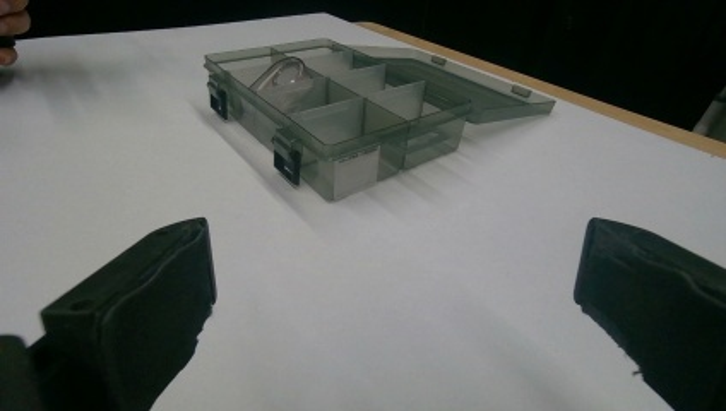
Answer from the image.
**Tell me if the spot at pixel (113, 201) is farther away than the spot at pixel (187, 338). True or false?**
true

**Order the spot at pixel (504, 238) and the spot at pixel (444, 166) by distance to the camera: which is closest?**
the spot at pixel (504, 238)

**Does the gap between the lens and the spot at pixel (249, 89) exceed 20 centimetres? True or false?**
true

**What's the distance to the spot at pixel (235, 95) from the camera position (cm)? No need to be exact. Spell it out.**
twenty-nine centimetres

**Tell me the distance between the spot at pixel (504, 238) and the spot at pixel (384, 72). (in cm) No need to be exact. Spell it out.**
nineteen centimetres

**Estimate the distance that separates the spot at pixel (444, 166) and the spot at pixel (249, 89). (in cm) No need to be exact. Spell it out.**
fifteen centimetres

